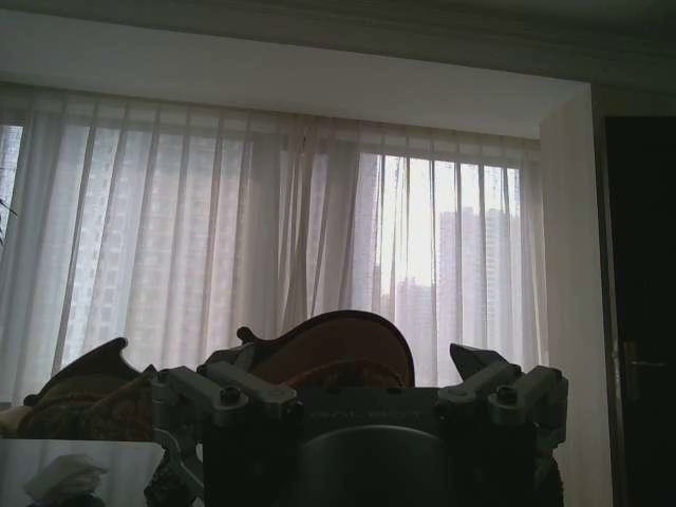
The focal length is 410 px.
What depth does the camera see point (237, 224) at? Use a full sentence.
Point (237, 224) lies at roughly 8 feet from the camera.

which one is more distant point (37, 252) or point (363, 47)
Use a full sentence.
Between point (37, 252) and point (363, 47), the greater distance from the camera belongs to point (37, 252).

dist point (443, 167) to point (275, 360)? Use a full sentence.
The vector from point (443, 167) to point (275, 360) has a length of 6 feet.

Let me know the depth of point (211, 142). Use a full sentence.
Measured from the camera, point (211, 142) is 9 feet away.

